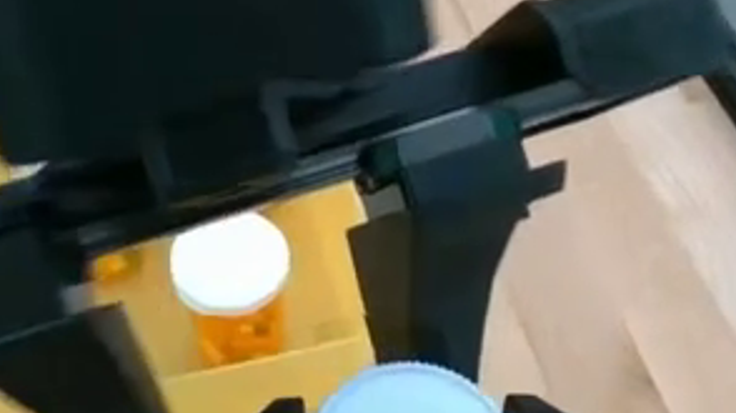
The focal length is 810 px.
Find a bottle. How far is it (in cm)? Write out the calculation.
Position in the image: (231, 251)
Edges: (183, 303), (287, 276)
Size in pixels = sqrt((287 - 183)**2 + (303 - 276)**2) = 107 px
Physical size ~ 4.0 cm
Depth = focal length * physical size / size in pixels = 810 * 4.0 / 107 = 30.3 cm
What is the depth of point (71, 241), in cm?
14.1
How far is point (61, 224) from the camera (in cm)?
13.9
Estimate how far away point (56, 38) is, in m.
0.08
